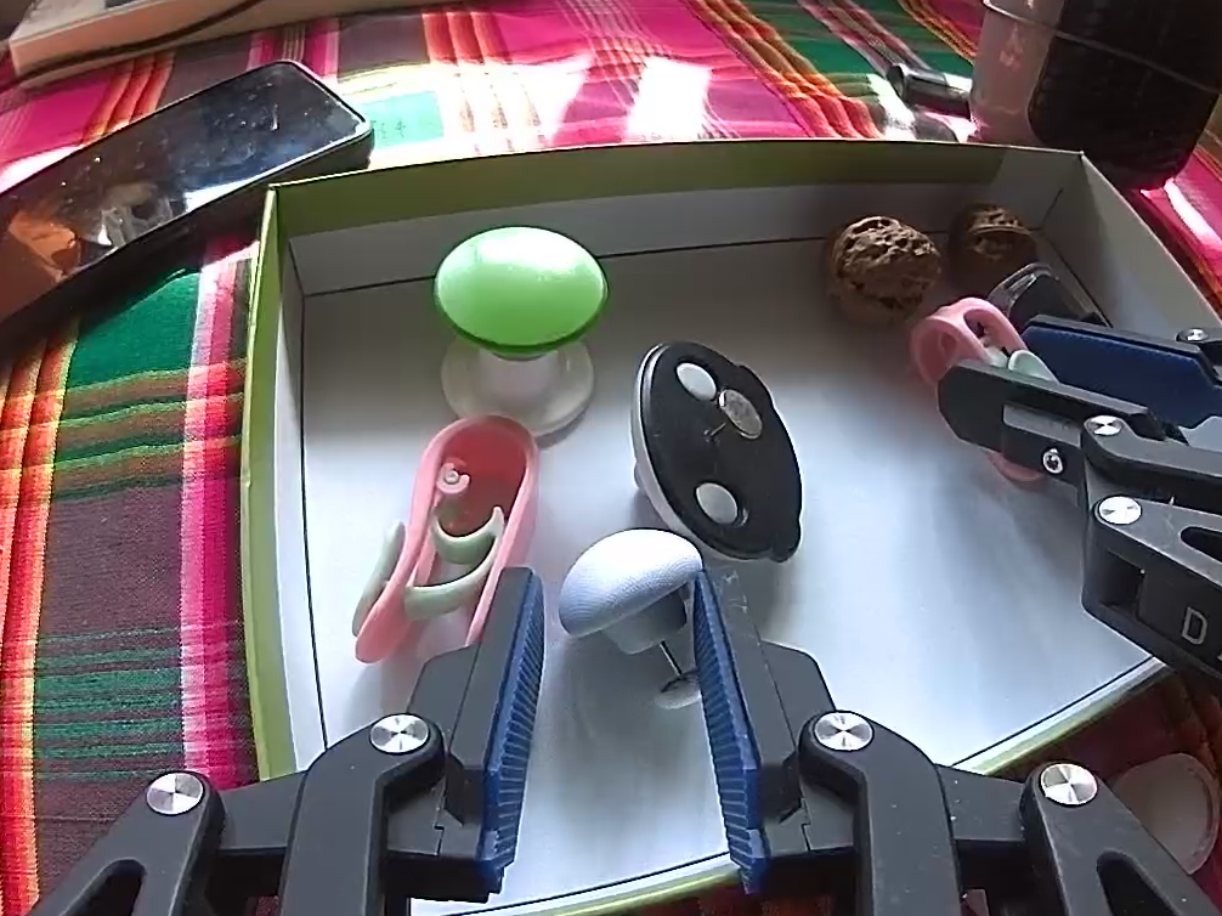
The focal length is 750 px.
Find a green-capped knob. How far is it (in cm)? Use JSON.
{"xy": [516, 289], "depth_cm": 14.1}
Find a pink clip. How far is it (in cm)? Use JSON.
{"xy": [469, 514], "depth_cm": 13.2}
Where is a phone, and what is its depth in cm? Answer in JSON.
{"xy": [118, 207], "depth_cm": 17.9}
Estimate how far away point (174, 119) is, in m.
0.208
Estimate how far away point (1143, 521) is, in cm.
8.9
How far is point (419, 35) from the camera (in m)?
0.271
